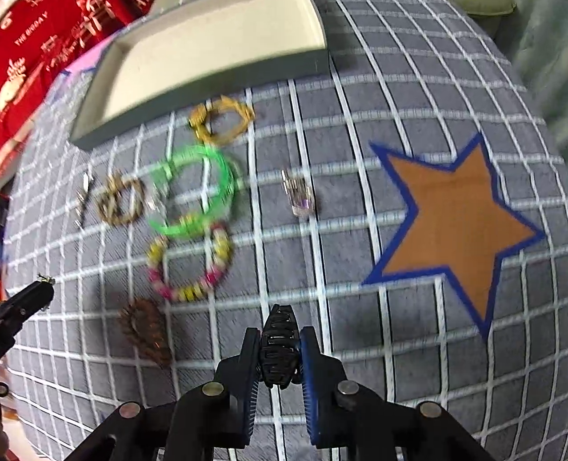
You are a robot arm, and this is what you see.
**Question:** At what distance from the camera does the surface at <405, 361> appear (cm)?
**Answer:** 14.9 cm

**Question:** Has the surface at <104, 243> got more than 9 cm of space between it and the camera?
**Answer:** yes

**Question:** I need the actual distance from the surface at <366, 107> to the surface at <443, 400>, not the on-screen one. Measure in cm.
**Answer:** 22.6 cm

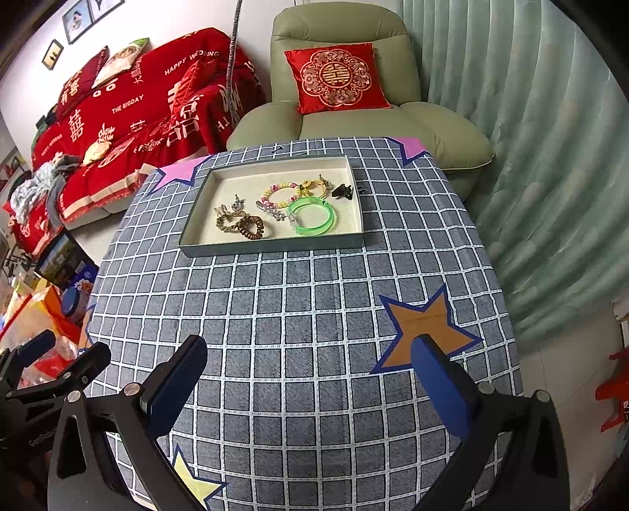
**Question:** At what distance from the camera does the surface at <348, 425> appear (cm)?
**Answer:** 23.1 cm

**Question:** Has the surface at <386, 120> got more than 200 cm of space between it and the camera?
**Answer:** no

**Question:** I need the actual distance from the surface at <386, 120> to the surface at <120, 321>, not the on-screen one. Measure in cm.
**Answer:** 102.6 cm

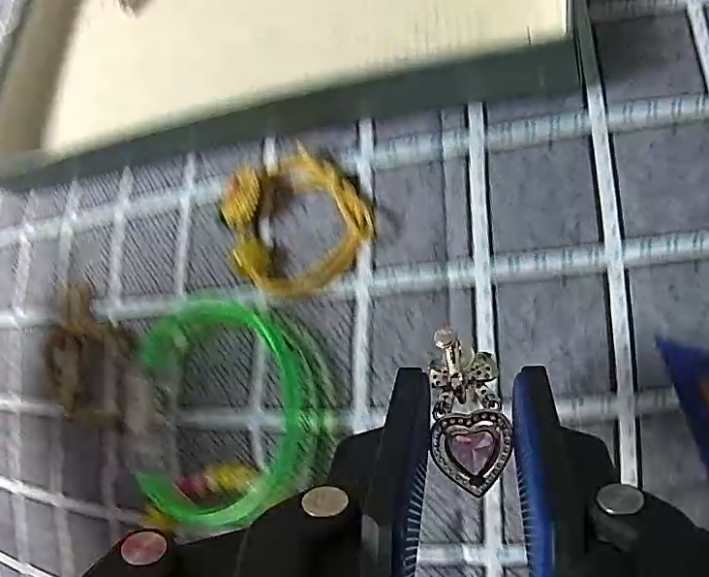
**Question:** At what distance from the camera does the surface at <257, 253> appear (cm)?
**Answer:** 20.3 cm

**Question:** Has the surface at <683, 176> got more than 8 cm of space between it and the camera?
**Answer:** yes

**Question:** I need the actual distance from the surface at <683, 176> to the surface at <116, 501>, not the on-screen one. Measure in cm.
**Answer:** 24.0 cm

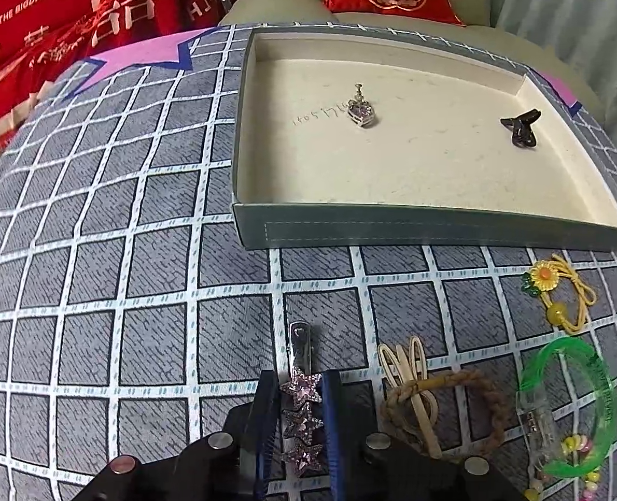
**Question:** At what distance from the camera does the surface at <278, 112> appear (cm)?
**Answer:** 20.5 cm

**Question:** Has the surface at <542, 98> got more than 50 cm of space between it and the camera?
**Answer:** no

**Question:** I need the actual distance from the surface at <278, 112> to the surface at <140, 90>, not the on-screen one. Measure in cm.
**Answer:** 14.0 cm

